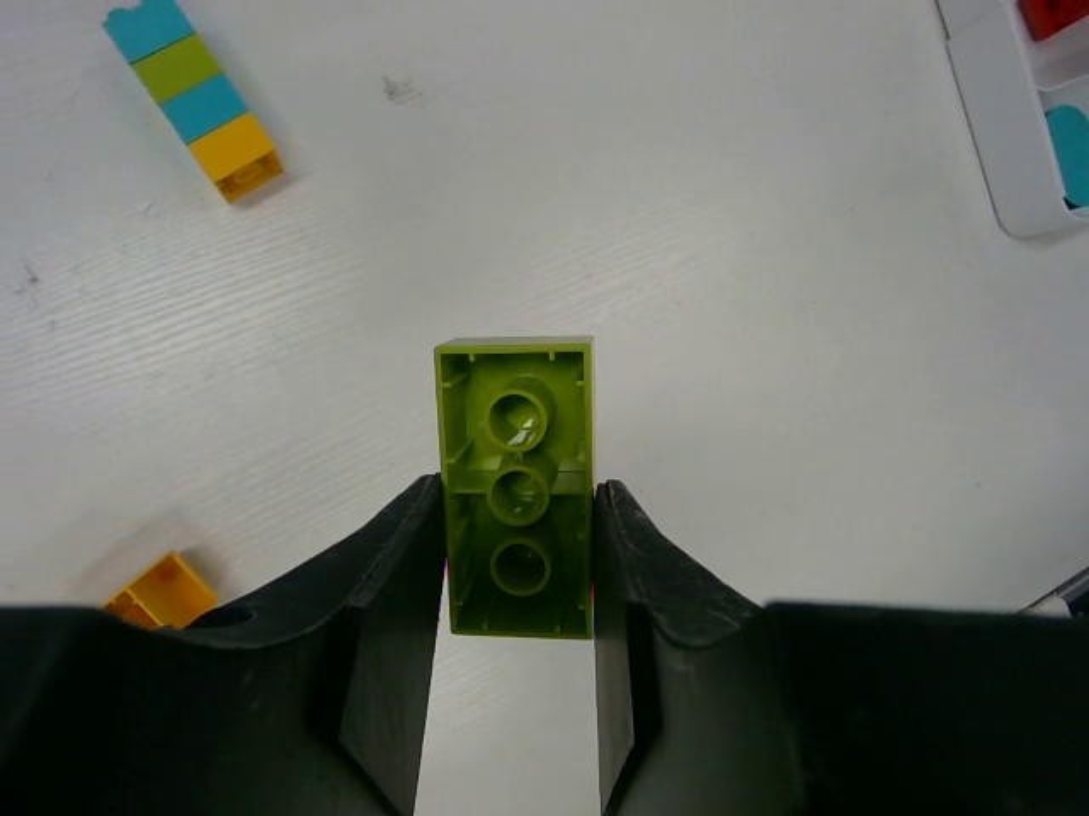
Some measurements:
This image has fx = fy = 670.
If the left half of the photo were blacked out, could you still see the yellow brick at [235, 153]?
No
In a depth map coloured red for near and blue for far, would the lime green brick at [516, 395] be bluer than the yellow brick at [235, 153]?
No
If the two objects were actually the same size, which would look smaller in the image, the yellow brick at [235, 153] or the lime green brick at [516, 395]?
The yellow brick
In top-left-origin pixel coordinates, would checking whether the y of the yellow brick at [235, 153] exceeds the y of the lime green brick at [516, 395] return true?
No
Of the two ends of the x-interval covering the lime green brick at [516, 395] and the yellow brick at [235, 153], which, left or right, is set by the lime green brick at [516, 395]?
Right
